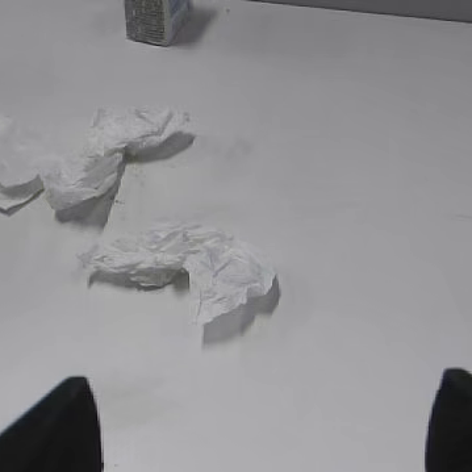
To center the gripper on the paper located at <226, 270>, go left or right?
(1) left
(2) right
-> 1
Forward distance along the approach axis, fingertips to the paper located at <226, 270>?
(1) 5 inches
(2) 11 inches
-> 2
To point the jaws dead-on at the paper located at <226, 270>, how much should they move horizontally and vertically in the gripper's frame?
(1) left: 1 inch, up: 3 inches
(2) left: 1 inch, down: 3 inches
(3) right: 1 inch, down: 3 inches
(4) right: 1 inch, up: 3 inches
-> 2
